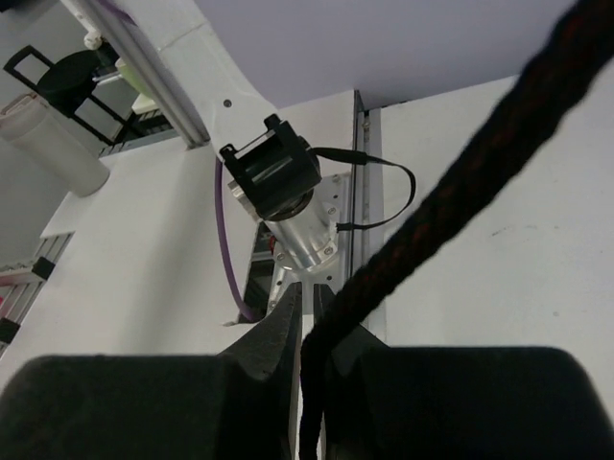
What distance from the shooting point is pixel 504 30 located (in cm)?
50.1

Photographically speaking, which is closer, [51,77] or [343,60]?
[343,60]

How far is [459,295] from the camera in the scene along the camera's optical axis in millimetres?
356

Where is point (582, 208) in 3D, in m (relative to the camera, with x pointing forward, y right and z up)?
(0.363, 0.264, 0.024)

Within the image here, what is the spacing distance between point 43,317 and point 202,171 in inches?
12.90

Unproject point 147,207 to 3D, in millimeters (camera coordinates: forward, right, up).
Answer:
(633, -277, 43)

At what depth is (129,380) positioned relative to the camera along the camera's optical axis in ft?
0.11

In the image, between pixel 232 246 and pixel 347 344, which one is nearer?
pixel 347 344

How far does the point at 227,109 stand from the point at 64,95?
1697mm

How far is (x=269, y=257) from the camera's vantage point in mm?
469

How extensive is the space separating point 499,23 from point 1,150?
6.338 ft

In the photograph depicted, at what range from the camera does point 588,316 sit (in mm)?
306

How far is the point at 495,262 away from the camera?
363 millimetres

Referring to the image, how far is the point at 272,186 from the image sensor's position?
1.073ft

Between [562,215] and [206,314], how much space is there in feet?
1.30

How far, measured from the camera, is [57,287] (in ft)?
1.95

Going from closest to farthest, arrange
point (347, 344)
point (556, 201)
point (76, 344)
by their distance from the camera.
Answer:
1. point (347, 344)
2. point (556, 201)
3. point (76, 344)
